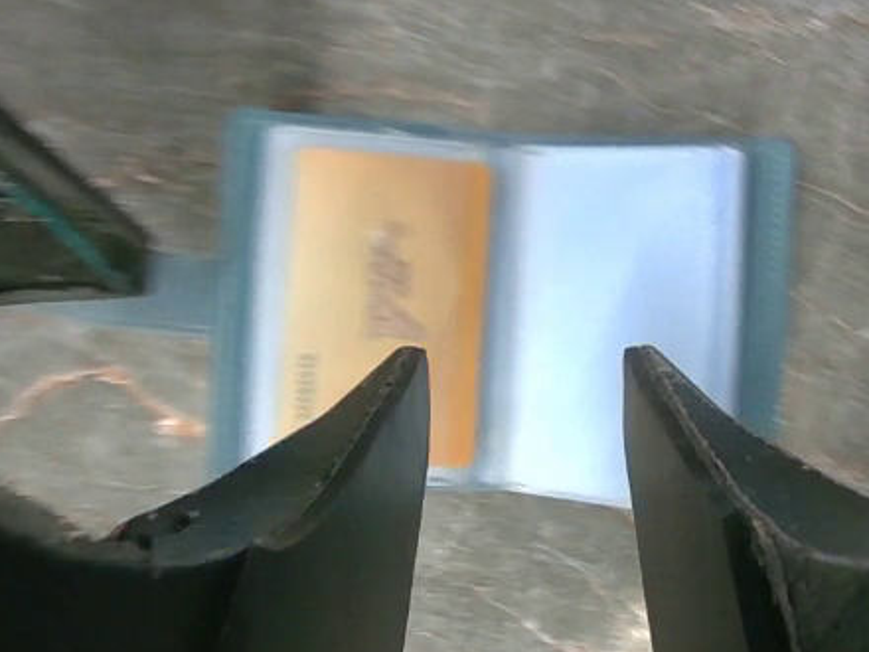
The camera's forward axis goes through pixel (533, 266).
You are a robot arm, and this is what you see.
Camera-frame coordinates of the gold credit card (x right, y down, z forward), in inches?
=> (-1.6, -0.3, 9.2)
